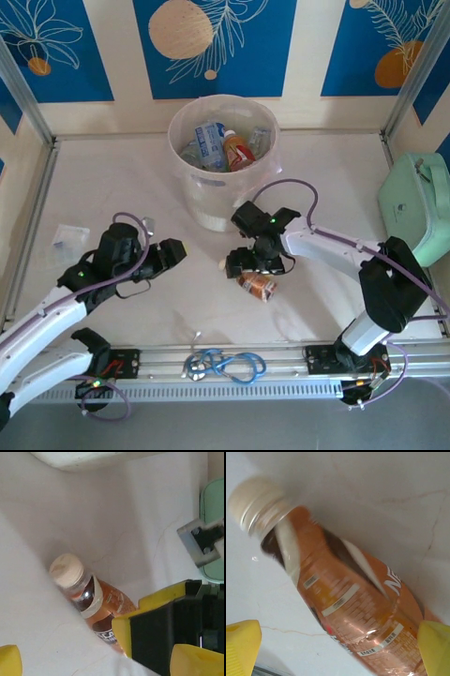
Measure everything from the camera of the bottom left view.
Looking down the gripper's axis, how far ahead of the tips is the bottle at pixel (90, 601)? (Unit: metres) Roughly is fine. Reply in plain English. That'd be 0.16 m.
